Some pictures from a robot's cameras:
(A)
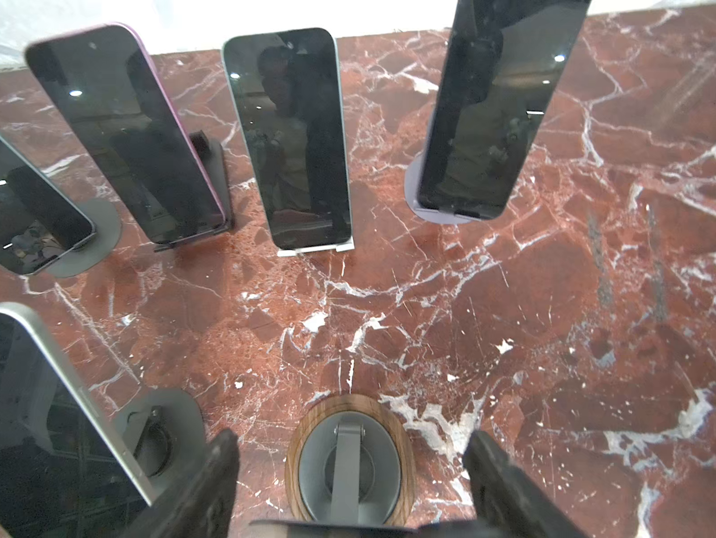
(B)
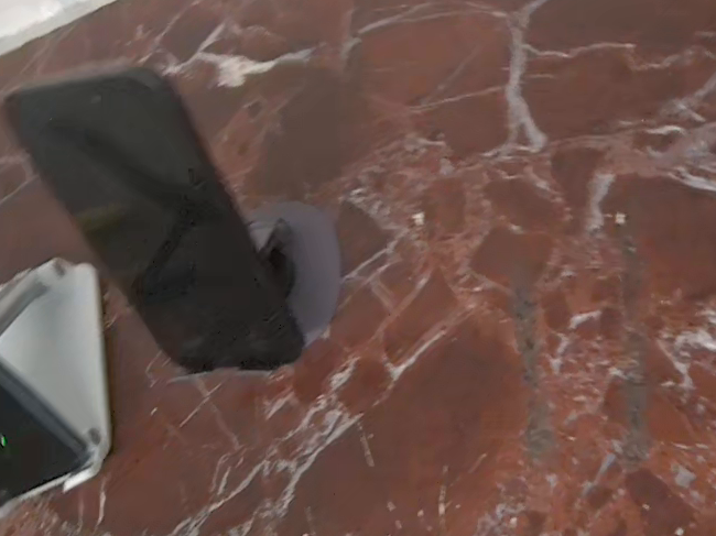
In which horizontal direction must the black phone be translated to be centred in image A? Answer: right
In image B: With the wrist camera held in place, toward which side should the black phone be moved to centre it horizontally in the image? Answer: right
